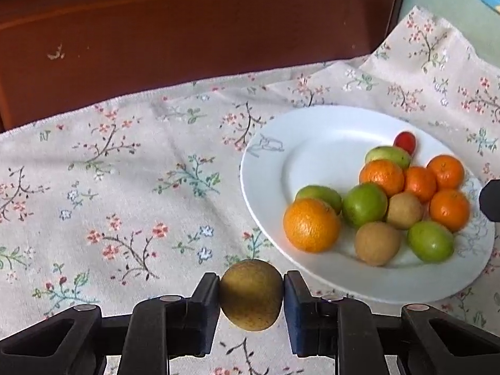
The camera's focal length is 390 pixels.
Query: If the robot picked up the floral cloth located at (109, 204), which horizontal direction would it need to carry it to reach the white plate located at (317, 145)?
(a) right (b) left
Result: (a)
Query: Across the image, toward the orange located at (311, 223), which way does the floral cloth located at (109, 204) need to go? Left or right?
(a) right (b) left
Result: (a)
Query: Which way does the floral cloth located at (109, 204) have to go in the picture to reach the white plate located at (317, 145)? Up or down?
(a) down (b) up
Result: (b)
